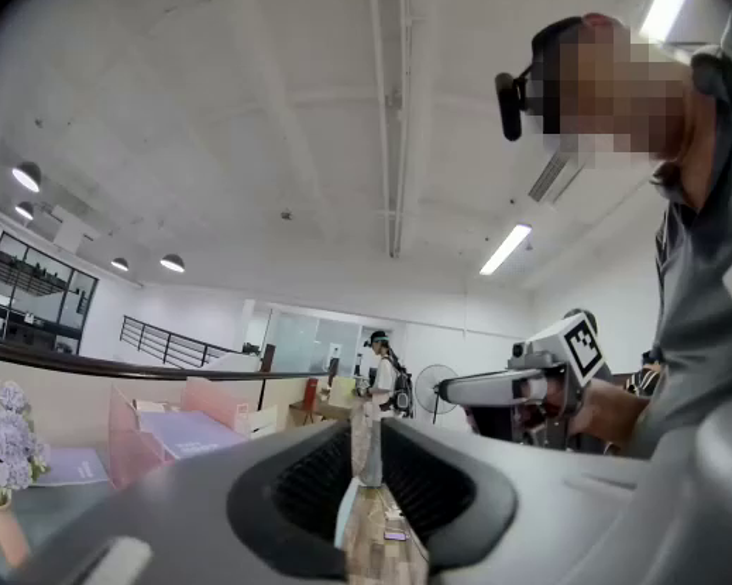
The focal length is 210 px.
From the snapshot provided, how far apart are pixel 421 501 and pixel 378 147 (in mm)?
2934

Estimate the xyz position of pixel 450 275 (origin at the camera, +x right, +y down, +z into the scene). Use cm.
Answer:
(174.3, -37.2, 422.5)

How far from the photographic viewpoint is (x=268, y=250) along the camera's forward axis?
4550 millimetres

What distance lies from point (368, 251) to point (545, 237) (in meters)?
3.222

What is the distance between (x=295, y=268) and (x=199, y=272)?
8.414 feet

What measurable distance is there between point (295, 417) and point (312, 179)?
3082 mm

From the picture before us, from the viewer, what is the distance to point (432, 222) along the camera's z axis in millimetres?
3291

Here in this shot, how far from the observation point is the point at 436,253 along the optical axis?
406.1cm

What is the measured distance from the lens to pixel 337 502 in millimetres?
75

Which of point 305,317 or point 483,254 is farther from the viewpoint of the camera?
point 305,317

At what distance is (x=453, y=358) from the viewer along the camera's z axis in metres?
3.819

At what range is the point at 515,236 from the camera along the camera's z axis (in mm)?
2242

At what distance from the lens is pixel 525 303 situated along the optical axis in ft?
12.972

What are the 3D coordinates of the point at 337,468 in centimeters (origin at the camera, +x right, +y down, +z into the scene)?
(-1.4, 8.5, 8.2)

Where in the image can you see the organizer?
(184, 433)

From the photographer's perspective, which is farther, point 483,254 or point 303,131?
point 483,254

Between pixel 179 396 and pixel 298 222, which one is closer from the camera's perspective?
pixel 179 396

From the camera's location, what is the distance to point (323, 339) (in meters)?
5.253
